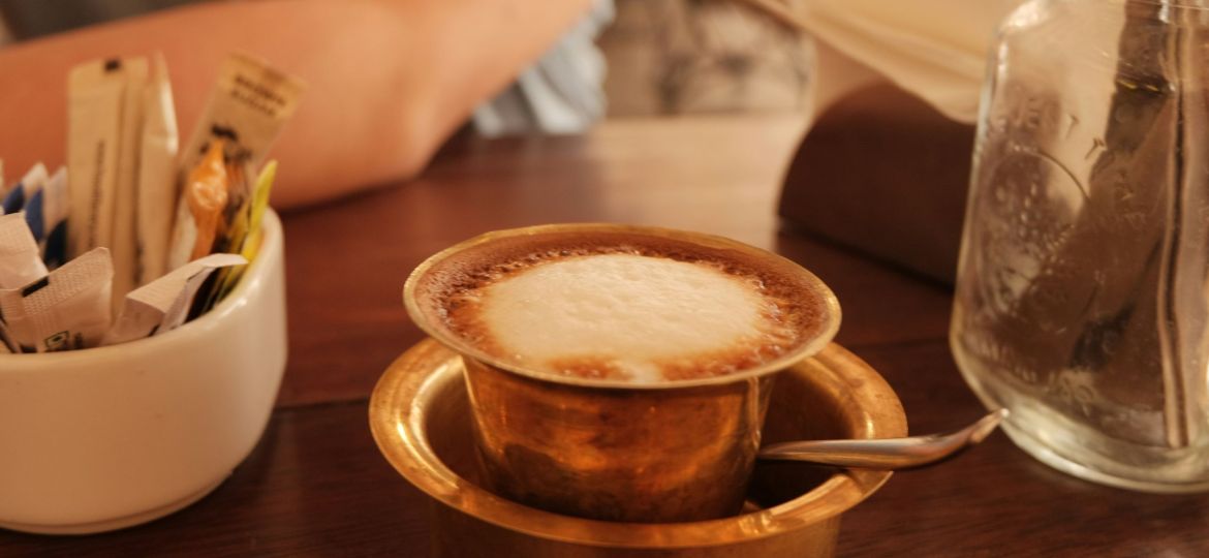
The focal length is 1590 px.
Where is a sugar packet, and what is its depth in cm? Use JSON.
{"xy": [104, 159], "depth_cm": 36.1}
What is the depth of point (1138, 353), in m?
0.334
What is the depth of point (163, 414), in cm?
31.7
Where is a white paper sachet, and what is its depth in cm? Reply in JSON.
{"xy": [127, 179], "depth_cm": 36.2}
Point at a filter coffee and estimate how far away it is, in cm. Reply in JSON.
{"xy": [624, 306], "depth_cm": 29.5}
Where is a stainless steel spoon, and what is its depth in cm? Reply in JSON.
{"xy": [887, 447], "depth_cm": 28.8}
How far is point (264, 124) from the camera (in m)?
0.362
